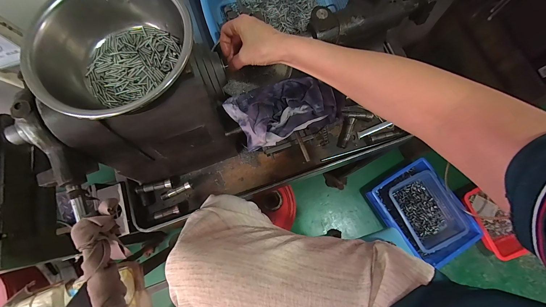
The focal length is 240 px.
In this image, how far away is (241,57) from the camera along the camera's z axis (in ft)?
1.109

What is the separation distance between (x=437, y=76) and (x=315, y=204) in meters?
1.012

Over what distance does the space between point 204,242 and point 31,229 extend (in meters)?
0.573

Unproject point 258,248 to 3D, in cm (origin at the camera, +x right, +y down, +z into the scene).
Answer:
(-2.0, 12.8, 32.5)

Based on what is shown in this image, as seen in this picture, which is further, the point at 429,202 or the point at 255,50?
the point at 429,202

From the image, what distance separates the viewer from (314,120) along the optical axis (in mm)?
366

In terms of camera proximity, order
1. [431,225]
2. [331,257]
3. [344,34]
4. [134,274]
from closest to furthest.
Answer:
1. [331,257]
2. [344,34]
3. [134,274]
4. [431,225]

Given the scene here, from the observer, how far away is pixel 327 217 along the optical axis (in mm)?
1176

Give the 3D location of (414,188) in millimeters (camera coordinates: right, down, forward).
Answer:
(669, 166, 1137)

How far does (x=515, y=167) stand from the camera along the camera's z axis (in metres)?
0.171

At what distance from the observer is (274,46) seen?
312mm

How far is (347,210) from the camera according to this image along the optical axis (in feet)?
3.895

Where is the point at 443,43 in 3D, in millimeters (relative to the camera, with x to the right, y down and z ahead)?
(568, -367, 797)

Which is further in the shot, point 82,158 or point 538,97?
point 538,97

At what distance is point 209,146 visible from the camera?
1.592ft

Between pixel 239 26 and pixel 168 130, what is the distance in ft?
0.648

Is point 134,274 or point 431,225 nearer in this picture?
point 134,274

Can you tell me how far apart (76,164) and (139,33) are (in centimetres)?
20.8

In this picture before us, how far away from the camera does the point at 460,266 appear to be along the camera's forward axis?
1.127 m

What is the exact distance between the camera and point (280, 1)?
616 mm

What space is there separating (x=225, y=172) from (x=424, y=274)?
0.420m

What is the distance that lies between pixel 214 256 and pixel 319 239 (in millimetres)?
157

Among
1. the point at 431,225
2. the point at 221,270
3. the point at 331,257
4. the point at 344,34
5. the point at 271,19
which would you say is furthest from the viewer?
the point at 431,225
